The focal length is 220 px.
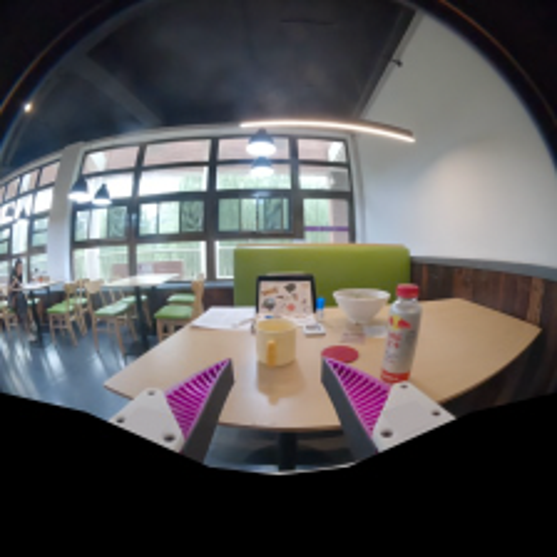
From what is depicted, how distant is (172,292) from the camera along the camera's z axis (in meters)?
2.92

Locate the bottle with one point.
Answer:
(401,331)

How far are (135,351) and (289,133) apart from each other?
12.156 feet

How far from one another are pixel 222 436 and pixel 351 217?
3.17 m

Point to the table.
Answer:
(461, 349)

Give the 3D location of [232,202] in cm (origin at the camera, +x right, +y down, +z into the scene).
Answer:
(-73.1, -115.1, 316.4)

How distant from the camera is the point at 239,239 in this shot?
3.24m

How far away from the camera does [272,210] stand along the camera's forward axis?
10.542 feet

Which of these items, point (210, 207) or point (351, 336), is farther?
point (210, 207)

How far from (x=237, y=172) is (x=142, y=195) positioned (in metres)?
1.67

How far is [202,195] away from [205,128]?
112.1 cm

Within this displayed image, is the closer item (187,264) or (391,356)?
(391,356)

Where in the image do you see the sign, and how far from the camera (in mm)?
(287, 297), 927 mm

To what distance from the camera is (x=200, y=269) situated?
3258 millimetres

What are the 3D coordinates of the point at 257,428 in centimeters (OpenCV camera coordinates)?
(-3.4, 22.8, 26.7)

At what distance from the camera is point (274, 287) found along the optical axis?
0.94 m

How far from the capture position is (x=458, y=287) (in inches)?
36.70

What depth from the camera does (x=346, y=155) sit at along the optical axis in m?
2.94

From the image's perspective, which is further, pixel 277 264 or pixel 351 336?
pixel 277 264

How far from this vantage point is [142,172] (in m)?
2.86

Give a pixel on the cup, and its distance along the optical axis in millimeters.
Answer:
(274,341), 446 millimeters
